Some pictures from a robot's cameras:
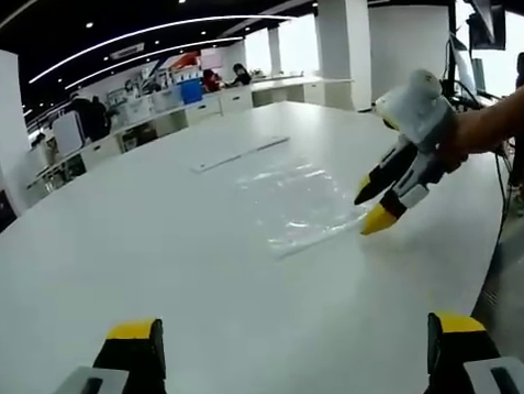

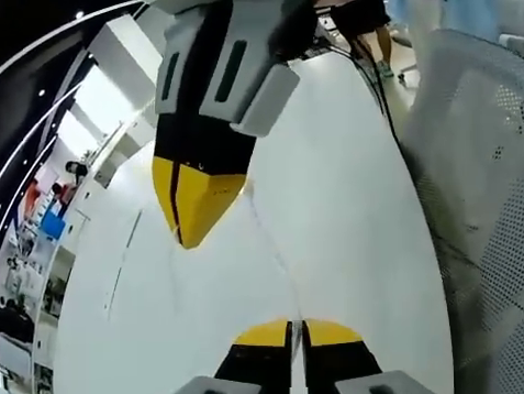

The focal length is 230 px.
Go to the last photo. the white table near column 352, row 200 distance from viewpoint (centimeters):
24.5
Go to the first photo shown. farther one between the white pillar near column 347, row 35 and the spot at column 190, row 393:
white pillar near column 347, row 35
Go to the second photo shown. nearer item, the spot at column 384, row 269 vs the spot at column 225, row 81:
spot at column 225, row 81
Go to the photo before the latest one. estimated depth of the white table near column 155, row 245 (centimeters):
33.1
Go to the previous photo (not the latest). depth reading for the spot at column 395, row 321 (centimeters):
16.9
